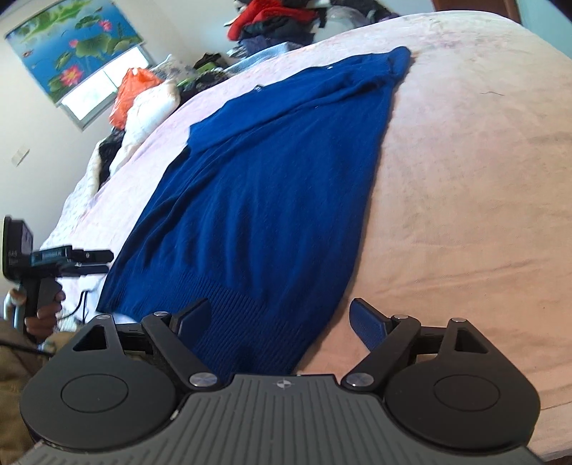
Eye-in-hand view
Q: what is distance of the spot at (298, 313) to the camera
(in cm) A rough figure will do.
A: approximately 17 centimetres
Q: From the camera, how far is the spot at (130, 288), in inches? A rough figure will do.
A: approximately 11 inches
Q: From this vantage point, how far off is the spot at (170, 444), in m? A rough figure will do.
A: approximately 0.03 metres
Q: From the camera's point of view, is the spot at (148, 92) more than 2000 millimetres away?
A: no
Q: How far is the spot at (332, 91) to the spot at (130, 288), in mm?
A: approximately 385 millimetres
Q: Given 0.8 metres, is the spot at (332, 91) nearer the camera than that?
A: yes
